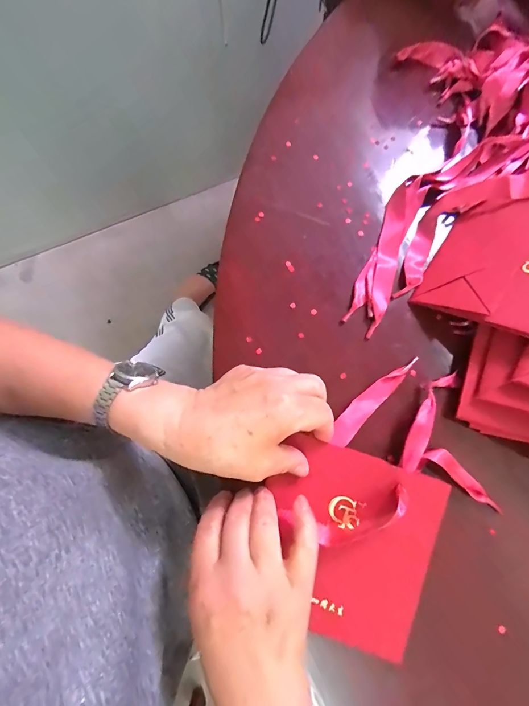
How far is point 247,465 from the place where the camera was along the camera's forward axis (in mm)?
219

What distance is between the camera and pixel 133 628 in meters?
0.21

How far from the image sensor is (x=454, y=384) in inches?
11.71

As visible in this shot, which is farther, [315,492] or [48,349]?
[315,492]

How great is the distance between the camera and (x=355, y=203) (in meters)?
0.34

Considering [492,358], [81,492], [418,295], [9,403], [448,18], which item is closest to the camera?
[81,492]

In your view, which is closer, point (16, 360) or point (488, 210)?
point (16, 360)

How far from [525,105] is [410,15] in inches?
7.66

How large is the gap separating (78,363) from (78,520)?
0.11 m

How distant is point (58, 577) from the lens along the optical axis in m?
0.18

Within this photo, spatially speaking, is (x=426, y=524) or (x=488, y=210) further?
(x=488, y=210)

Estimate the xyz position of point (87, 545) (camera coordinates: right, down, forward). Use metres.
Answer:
(-0.110, 0.120, 0.203)

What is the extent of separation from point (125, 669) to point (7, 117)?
37.6cm

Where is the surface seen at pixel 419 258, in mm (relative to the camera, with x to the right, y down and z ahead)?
(155, -94, 328)

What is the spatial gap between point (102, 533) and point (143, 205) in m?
1.17

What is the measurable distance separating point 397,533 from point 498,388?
14.5cm

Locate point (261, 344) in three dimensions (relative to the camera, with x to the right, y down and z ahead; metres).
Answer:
(-0.002, -0.008, 0.305)

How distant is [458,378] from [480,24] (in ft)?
1.54

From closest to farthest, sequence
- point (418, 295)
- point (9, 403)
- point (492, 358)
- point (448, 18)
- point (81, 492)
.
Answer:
point (81, 492) → point (9, 403) → point (492, 358) → point (418, 295) → point (448, 18)

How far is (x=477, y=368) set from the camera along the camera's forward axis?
28.7 centimetres

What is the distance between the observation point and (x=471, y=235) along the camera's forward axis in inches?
12.36

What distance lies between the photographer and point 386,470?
0.872 feet

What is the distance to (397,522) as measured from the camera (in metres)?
0.26
